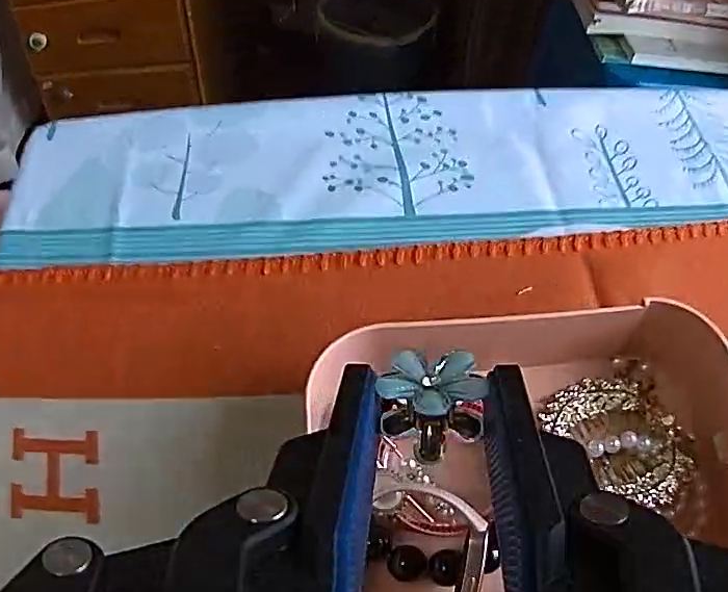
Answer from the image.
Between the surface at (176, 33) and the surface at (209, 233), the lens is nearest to the surface at (209, 233).
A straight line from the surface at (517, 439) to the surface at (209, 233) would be 26.5 centimetres long.
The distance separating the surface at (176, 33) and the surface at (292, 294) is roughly 87.9 centimetres.
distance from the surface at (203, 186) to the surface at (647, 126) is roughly 28.6 centimetres
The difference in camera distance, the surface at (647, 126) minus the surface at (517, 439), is 28.8 centimetres.
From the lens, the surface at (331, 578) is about 7.5 centimetres away.
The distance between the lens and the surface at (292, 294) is 31.3 centimetres.
